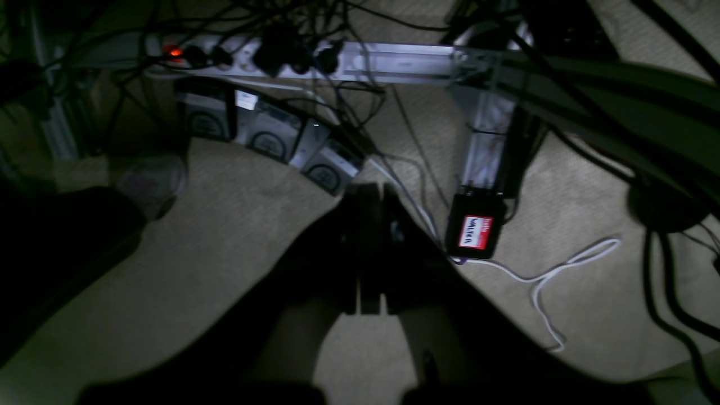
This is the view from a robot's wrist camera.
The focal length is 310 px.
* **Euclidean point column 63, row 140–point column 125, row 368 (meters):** 0.906
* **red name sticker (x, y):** column 475, row 228
